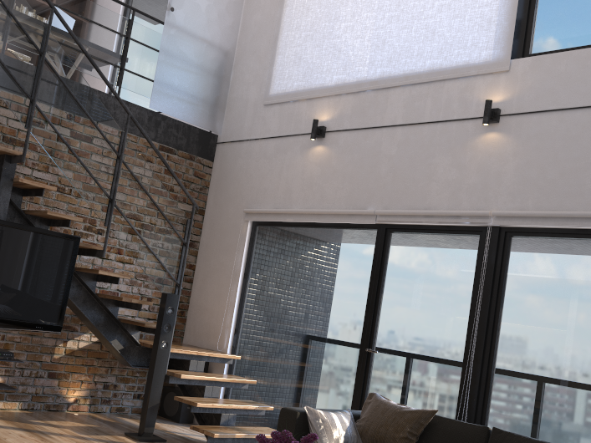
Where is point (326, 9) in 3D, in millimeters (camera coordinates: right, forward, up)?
(287, 7077, 1996)

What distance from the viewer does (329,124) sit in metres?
6.75

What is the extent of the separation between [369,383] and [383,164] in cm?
180

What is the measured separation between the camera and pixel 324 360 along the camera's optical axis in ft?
20.7

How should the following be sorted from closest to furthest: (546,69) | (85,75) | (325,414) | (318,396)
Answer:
(325,414), (546,69), (318,396), (85,75)

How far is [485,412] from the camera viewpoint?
17.1 ft

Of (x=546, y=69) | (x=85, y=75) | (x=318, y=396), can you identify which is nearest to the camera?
(x=546, y=69)

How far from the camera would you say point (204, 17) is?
7.60 m

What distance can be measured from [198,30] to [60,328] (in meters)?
3.51

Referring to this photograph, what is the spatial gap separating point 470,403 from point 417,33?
3015 millimetres

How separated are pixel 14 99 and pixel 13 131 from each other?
1.07 metres

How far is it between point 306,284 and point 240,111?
2.10 m

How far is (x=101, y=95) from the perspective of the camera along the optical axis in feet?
22.4

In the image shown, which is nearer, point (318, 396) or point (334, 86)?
point (318, 396)

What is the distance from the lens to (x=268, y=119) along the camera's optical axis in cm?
734

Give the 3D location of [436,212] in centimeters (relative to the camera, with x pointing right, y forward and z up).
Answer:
(107, 571, 7)

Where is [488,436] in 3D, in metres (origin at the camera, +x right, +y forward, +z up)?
(1.20, 4.63, -1.34)

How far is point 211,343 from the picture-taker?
7240mm

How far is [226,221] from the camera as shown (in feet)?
24.5

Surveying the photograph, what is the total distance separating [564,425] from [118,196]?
3.64 metres

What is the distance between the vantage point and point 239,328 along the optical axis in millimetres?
7097

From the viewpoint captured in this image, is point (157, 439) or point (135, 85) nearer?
point (157, 439)
